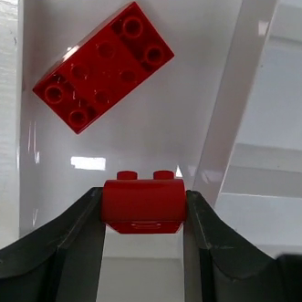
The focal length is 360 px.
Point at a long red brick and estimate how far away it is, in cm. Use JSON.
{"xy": [104, 68], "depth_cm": 17.0}
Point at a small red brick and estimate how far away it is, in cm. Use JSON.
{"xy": [143, 203], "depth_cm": 13.2}
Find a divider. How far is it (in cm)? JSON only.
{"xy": [241, 72], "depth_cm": 19.7}
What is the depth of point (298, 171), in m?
0.24
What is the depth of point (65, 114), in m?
0.18
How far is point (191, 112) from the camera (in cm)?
20.7
